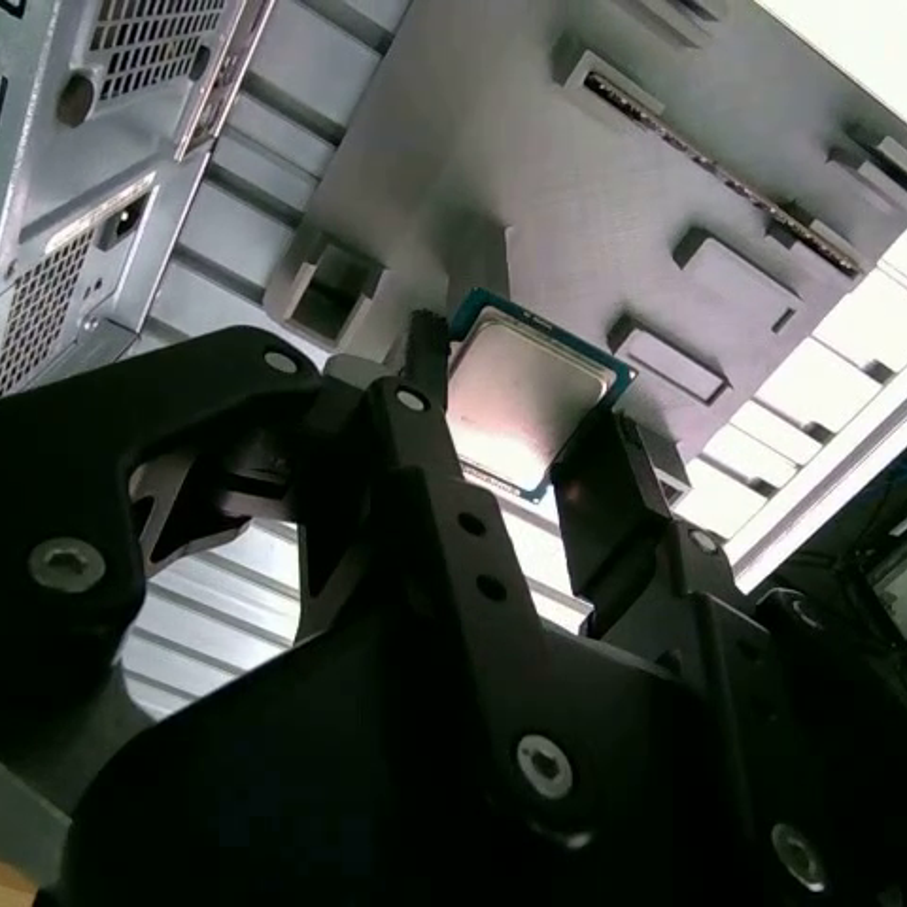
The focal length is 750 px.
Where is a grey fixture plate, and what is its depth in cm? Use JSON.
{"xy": [467, 133], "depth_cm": 29.5}
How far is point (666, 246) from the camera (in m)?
0.317
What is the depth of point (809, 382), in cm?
35.8
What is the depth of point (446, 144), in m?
0.297
